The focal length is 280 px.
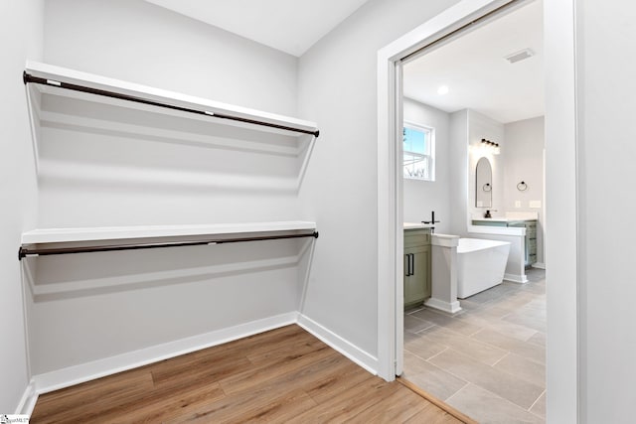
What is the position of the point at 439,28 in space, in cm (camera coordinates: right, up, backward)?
(63, 95, -144)

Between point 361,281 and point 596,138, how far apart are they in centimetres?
142

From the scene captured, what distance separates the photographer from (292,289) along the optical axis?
105 inches

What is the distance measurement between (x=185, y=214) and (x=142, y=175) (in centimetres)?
39

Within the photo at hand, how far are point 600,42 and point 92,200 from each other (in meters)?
2.62

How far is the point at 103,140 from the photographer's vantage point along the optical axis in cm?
181

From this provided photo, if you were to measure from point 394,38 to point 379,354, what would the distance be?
199cm

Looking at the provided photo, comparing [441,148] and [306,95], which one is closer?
[306,95]

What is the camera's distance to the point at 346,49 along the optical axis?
6.86 feet

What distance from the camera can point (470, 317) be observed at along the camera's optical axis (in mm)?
2791

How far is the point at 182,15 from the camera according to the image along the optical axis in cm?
210

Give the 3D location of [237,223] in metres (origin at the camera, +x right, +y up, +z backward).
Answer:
(-0.64, -0.09, -2.22)

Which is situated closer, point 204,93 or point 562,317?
point 562,317

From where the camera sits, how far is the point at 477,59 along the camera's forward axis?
9.89ft

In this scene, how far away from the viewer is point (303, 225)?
235 cm

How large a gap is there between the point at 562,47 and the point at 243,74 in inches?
83.3

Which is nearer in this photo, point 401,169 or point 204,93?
point 401,169

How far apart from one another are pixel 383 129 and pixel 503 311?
2.49 metres

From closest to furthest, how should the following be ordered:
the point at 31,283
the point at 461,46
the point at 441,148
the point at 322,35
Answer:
1. the point at 31,283
2. the point at 322,35
3. the point at 461,46
4. the point at 441,148

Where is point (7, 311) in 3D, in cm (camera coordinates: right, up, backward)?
(-137, -44, -123)

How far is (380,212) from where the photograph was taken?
180 cm

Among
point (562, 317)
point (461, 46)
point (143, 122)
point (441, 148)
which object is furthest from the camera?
point (441, 148)

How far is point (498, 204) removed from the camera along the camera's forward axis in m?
5.41
